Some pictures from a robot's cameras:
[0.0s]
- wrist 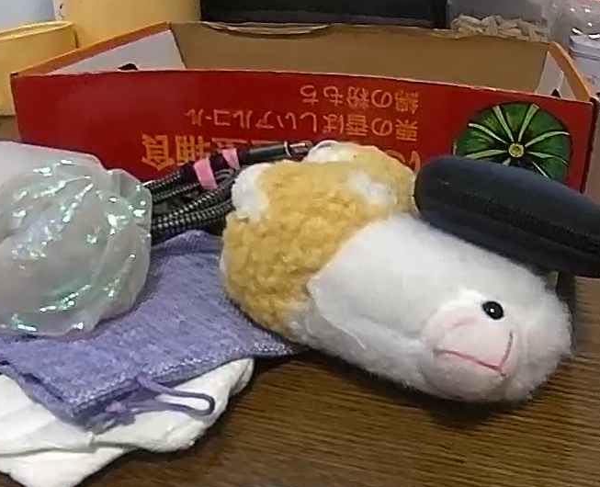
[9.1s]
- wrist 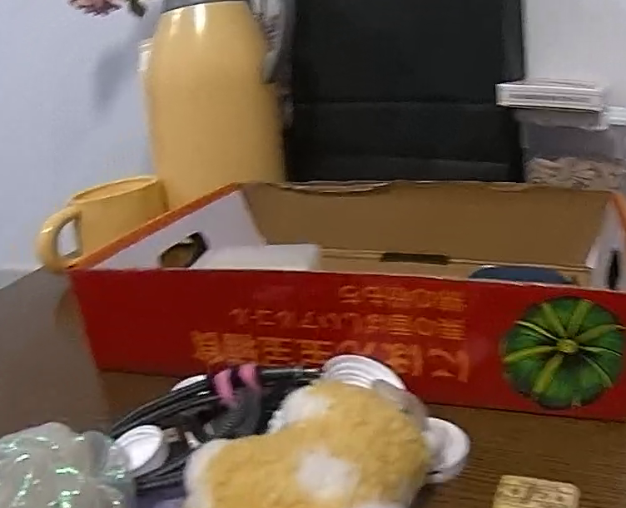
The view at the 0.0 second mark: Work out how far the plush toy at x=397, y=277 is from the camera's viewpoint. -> 0.201 m
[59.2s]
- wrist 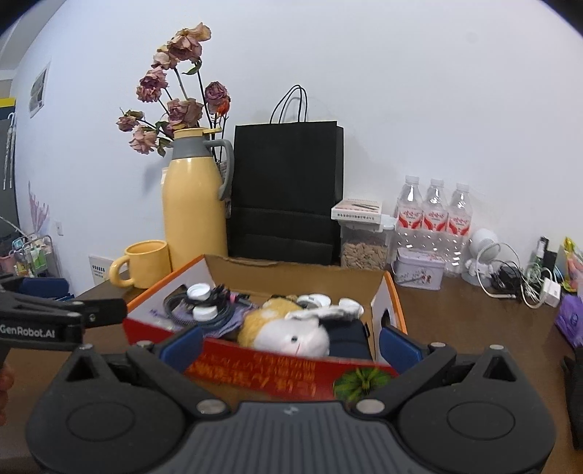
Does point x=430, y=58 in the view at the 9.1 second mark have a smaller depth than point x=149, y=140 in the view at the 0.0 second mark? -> No
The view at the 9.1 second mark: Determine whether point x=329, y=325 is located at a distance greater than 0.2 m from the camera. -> Yes
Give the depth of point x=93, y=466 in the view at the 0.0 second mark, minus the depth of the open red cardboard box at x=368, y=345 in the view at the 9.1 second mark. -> -0.126 m
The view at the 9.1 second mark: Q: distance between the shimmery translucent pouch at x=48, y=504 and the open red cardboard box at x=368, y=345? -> 0.177 m
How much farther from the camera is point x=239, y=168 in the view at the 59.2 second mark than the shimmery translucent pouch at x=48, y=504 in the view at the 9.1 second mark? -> 0.435 m
